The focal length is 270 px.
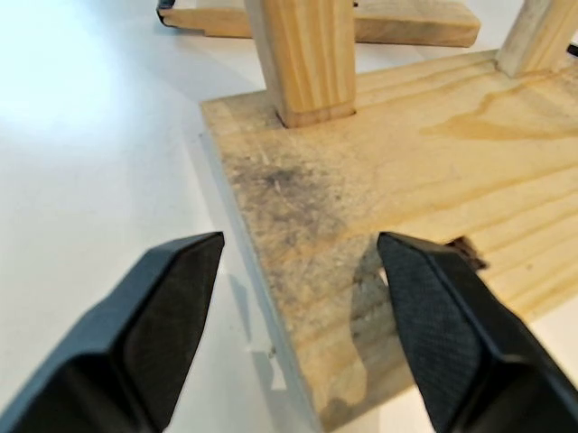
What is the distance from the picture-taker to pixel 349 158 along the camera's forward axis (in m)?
0.128

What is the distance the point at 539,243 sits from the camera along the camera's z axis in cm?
11.2

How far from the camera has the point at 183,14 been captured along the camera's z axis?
0.703 ft

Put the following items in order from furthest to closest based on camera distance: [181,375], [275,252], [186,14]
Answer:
[186,14] → [275,252] → [181,375]

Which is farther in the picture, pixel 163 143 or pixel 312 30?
pixel 163 143

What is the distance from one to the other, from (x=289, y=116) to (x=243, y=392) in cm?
12.2

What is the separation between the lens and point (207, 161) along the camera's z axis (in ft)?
0.519

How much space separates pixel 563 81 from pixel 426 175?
152 millimetres

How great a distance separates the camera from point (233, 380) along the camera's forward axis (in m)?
0.102

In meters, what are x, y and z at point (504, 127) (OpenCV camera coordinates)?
(0.115, -0.056, 0.149)

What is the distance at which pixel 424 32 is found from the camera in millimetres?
229

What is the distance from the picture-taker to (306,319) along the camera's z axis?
9.1 centimetres

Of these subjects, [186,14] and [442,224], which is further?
[186,14]

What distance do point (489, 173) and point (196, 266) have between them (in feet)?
0.445

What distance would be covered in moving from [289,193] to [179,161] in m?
0.080

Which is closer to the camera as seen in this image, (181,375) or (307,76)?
(181,375)

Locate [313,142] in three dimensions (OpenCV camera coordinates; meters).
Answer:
(0.011, -0.043, 0.133)

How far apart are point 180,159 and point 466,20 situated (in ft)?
0.845

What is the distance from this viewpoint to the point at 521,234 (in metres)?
0.113

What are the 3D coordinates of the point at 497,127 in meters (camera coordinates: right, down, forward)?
(0.111, -0.055, 0.148)

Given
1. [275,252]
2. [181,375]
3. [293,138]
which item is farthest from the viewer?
[293,138]

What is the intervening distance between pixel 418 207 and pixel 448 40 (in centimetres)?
20.8

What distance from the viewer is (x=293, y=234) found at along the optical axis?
10.6cm
